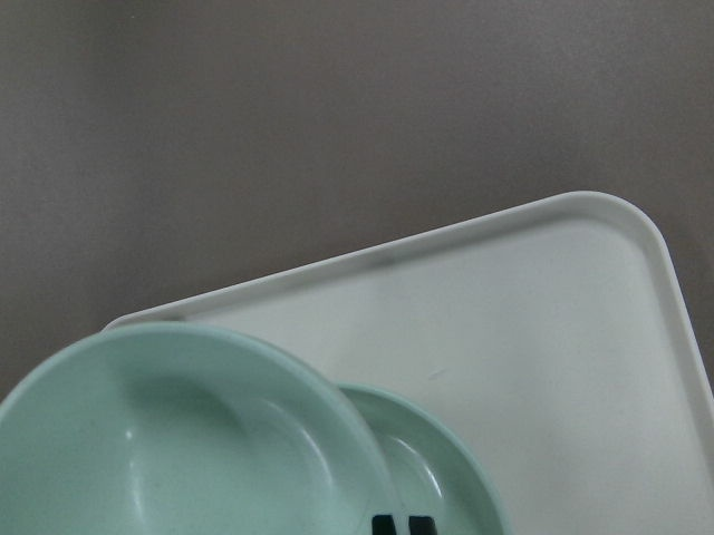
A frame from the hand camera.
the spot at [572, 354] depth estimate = 9.2 in.
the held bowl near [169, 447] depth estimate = 7.8 in.
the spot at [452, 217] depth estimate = 10.0 in.
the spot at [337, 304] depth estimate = 10.5 in.
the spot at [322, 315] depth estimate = 10.6 in.
